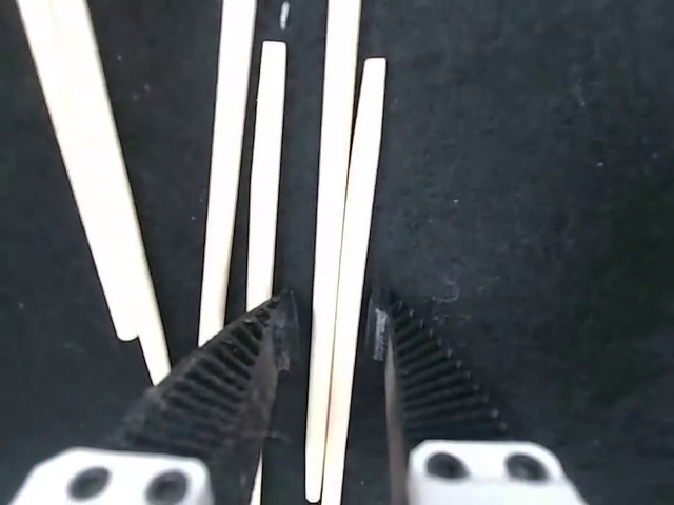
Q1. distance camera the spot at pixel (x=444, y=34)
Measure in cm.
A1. About 9.2 centimeters.

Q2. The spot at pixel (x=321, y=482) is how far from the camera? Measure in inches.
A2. About 5.7 inches.

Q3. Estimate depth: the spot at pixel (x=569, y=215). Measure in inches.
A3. About 4.2 inches.

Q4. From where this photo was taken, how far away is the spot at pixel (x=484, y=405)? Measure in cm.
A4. About 8.9 centimeters.

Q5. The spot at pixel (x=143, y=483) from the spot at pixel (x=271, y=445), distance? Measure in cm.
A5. About 7.3 centimeters.

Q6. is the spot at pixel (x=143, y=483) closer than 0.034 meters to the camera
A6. No.

